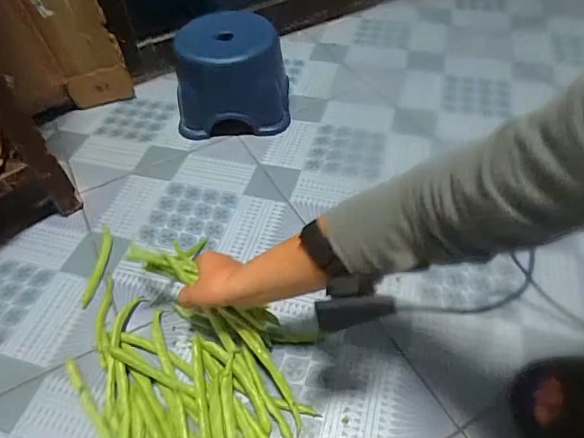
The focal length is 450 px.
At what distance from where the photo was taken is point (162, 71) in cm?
97.4

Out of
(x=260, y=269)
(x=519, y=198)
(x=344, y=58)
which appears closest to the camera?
(x=519, y=198)

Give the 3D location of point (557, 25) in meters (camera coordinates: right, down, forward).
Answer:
(0.621, -0.453, 1.064)

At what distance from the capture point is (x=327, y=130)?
0.837 m

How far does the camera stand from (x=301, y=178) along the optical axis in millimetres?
762

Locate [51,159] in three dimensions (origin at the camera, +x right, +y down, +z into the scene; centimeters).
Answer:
(-36.3, -9.0, 66.8)

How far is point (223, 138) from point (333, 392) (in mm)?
506

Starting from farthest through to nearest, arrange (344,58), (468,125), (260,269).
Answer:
(344,58) > (468,125) > (260,269)

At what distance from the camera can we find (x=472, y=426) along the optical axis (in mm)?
503

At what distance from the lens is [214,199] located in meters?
0.736

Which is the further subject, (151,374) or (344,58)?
(344,58)

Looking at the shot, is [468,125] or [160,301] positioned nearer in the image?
[160,301]

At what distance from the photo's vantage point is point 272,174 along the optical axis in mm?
772

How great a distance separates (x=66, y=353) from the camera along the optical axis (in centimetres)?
56.8

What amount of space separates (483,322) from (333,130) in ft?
1.411

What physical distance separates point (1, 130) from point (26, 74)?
269mm

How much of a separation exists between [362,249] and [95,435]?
1.260 ft

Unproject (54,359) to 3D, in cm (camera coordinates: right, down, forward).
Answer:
(-30.5, 18.1, 56.4)

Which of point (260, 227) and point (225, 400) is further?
point (260, 227)

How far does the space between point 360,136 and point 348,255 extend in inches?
19.14

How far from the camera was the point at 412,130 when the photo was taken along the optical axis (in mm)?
834

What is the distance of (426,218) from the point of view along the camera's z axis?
0.340m

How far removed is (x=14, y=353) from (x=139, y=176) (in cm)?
34.1
